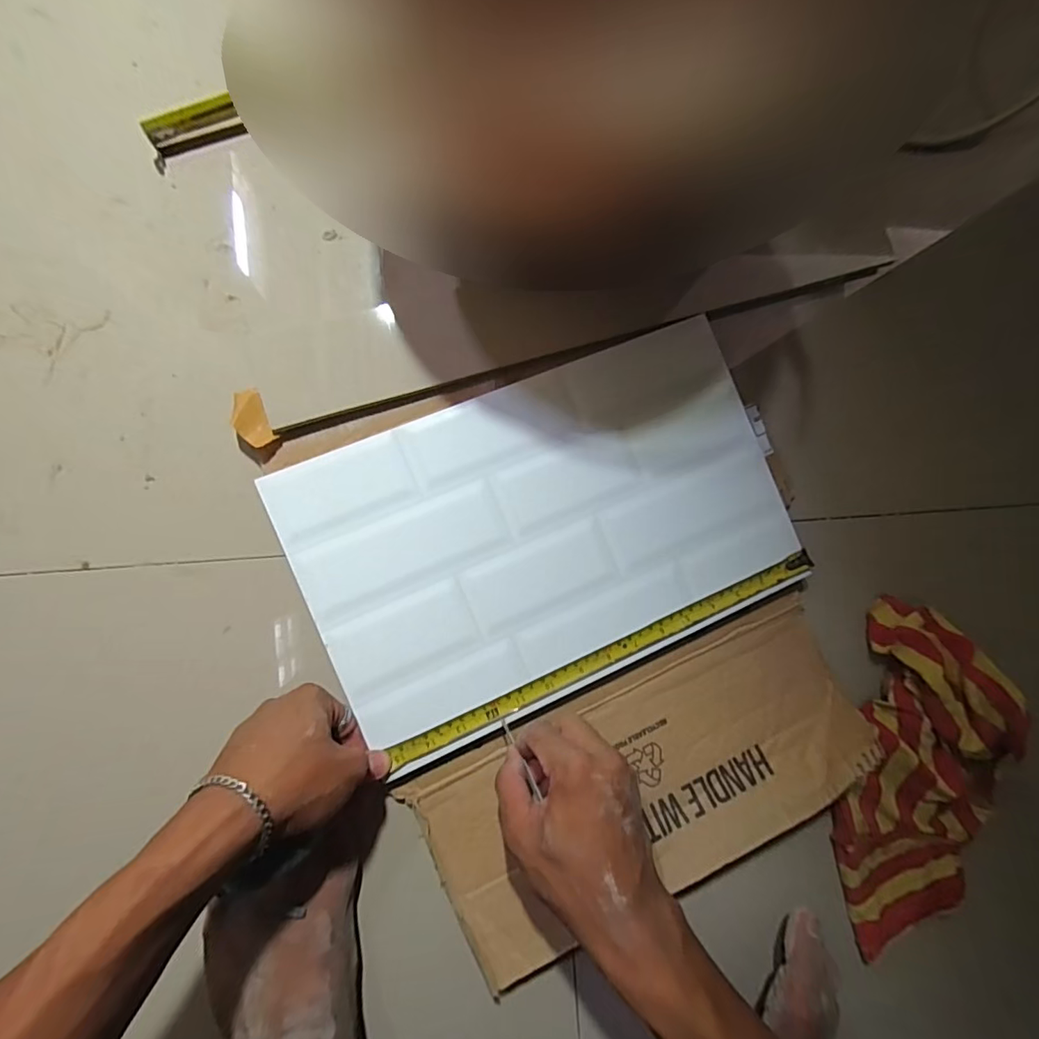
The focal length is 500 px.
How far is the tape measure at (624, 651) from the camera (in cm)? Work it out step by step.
Edge pixels: (390, 767), (811, 565)
Actual size ≈ 38.3 cm
Size in the image = √((811 − 390)² + (767 − 565)²) = 467 px
Depth = focal length × actual size / size in the image = 500 × 38.3 / 467 = 41.0 cm
